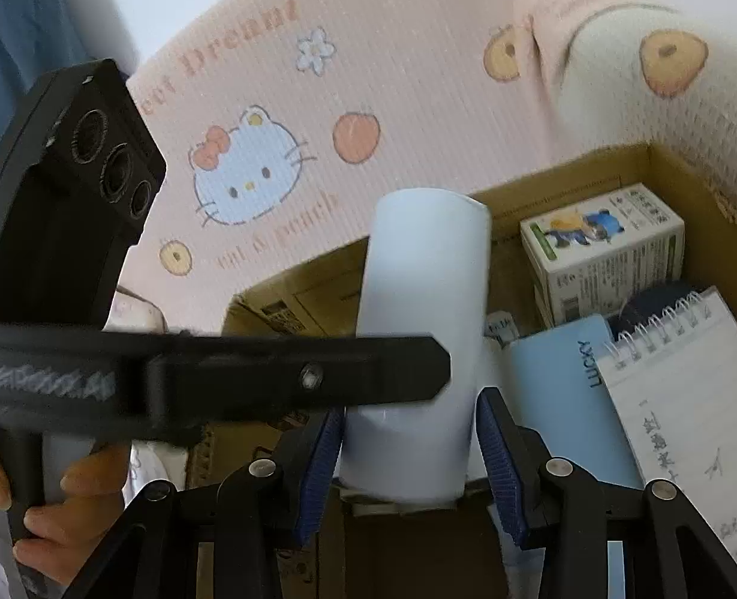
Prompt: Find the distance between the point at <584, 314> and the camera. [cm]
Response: About 16.4 cm.

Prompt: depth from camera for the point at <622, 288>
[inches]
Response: About 6.0 in.

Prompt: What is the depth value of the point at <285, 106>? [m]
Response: About 0.399 m.

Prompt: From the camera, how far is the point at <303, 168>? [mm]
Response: About 444 mm.

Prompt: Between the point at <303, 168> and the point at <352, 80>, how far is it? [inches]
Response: About 5.0 in.

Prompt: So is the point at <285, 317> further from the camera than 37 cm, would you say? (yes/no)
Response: No.

